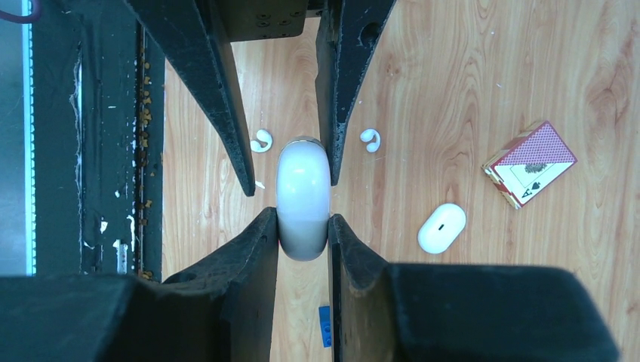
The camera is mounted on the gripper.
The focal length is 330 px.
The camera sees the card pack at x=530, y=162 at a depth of 38.7 cm.
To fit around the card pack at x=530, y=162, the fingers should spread 6.7 cm.
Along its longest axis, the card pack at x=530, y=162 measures 9.5 cm.
